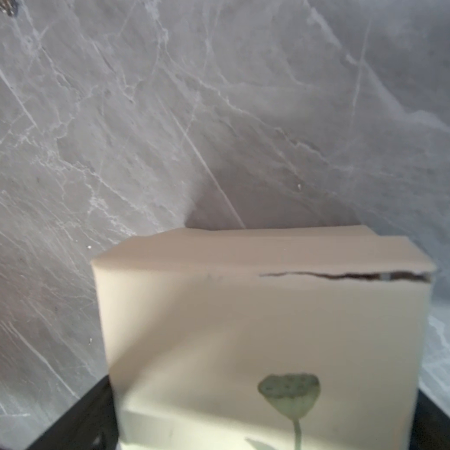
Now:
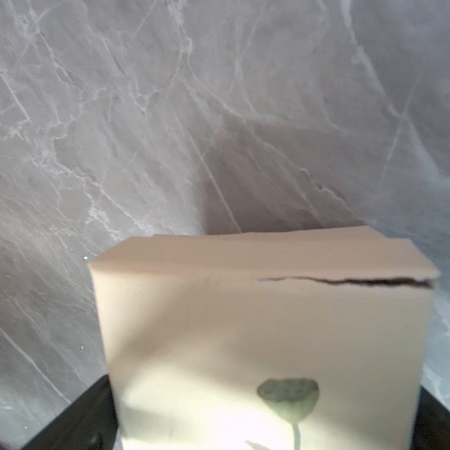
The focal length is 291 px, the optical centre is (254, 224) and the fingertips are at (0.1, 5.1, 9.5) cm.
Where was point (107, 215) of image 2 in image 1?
[106, 201]
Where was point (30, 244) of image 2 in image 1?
[40, 241]
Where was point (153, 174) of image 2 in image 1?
[144, 156]
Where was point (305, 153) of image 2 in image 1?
[276, 113]
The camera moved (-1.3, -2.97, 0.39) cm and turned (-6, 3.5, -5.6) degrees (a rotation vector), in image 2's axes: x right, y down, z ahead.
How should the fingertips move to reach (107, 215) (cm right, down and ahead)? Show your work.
Match in image 1: (106, 201)
Lens distortion: small
Without the rotation = (106, 201) rotated by (6, -3.5, 5.6) degrees = (85, 153)
Disparity in y = 153 - 215 = -62 px
Pixels from centre = 153 - 224 = -71 px
Depth = (focal length * move down - pixels from centre * move ahead) / disparity = (291 * (-2.97) - (-71) * 0.39) / (-62) = (-864.27 - (-27.69)) / (-62) = -836.58 / (-62) = 13.5 cm
Right of the camera = (x - centre x) * depth / focal length = (107 - 254) * 13.5 / 291 = -6.8 cm
Down from the camera = (y - centre y) * depth / focal length = (215 - 224) * 13.5 / 291 = -0.4 cm
Offset = (right, down, depth) - fingertips = (-6.8, -0.4, 13.5) - (0.1, 5.1, 9.5) = (-6.9, -5.5, 4.0) cm
Between the fingers? no
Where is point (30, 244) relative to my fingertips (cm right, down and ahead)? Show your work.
Match in image 1: (40, 241)
Lens distortion: small
Without the rotation = (40, 241) rotated by (6, -3.5, 5.6) degrees = (11, 188)
Disparity in y = 188 - 244 = -56 px
Pixels from centre = 188 - 224 = -36 px
Depth = (focal length * move down - pixels from centre * move ahead) / disparity = (291 * (-2.97) - (-36) * 0.39) / (-56) = (-864.27 - (-14.04)) / (-56) = -850.23 / (-56) = 15.2 cm
Right of the camera = (x - centre x) * depth / focal length = (30 - 254) * 15.2 / 291 = -11.7 cm
Down from the camera = (y - centre y) * depth / focal length = (244 - 224) * 15.2 / 291 = 1.0 cm
Offset = (right, down, depth) - fingertips = (-11.7, 1.0, 15.2) - (0.1, 5.1, 9.5) = (-11.8, -4.1, 5.7) cm
Between the fingers? no
